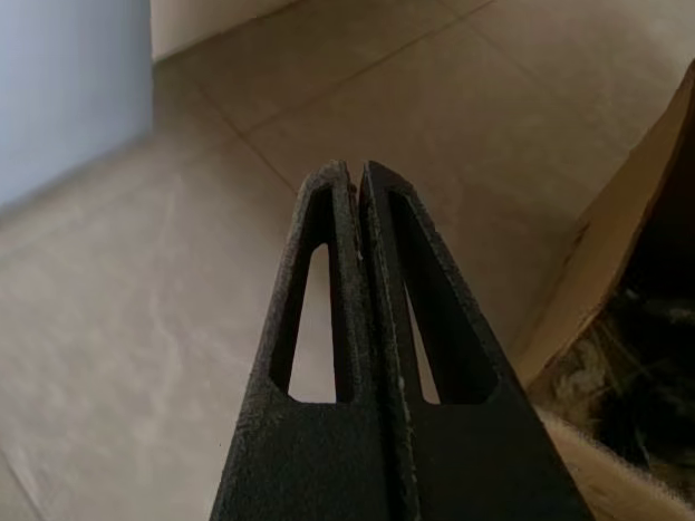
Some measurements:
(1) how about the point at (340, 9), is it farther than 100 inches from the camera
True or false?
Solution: False.
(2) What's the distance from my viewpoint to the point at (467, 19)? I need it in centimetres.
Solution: The camera is 153 centimetres from the point at (467, 19).
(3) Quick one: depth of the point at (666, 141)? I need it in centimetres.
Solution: I'd estimate 93 centimetres.
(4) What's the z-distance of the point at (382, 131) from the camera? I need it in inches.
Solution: It's about 53 inches away.
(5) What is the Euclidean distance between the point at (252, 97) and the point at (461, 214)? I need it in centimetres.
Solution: Around 44 centimetres.
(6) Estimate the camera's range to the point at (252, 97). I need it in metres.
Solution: Depth: 1.32 metres.
